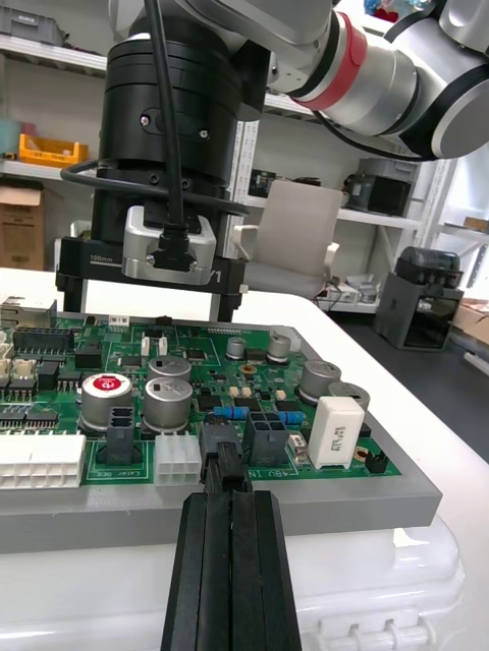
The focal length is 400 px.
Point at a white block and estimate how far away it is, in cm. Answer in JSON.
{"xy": [335, 431], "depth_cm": 14.1}
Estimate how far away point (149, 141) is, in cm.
22.4
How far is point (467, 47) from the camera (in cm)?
31.2
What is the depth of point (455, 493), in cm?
37.5
